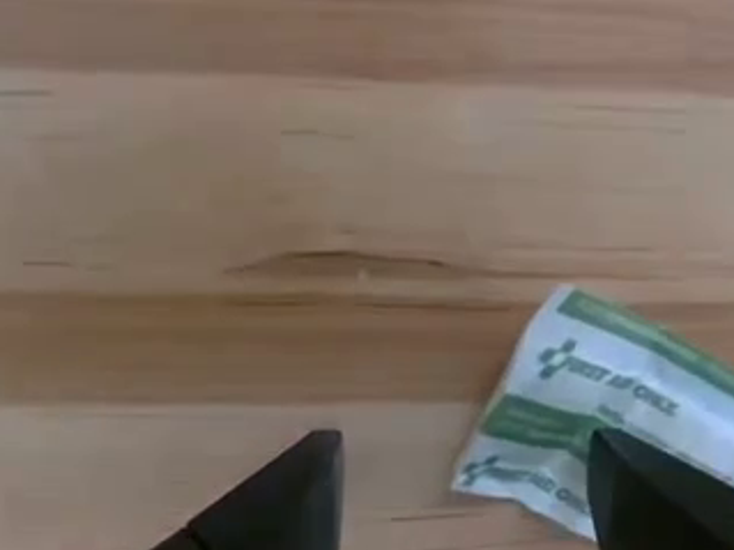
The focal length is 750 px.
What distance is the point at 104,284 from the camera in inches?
3.66

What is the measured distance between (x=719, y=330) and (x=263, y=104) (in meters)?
0.069

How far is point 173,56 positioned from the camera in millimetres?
85

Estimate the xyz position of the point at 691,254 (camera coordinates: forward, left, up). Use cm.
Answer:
(9.9, -4.4, 0.3)

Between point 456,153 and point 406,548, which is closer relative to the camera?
point 456,153

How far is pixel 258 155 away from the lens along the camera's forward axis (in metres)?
0.089

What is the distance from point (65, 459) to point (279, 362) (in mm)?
32

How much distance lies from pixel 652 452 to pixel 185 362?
61 millimetres

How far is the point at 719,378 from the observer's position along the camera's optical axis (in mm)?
106

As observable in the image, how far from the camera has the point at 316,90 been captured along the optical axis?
0.287 feet

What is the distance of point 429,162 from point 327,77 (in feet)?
0.051

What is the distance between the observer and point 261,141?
8.9cm

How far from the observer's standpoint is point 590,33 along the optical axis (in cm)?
8.8

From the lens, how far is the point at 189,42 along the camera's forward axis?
0.084 metres

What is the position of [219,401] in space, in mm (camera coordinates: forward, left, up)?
(100, 20, -17)

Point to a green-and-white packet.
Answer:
(702, 449)

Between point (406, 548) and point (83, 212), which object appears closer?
point (83, 212)

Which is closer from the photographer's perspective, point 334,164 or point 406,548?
point 334,164
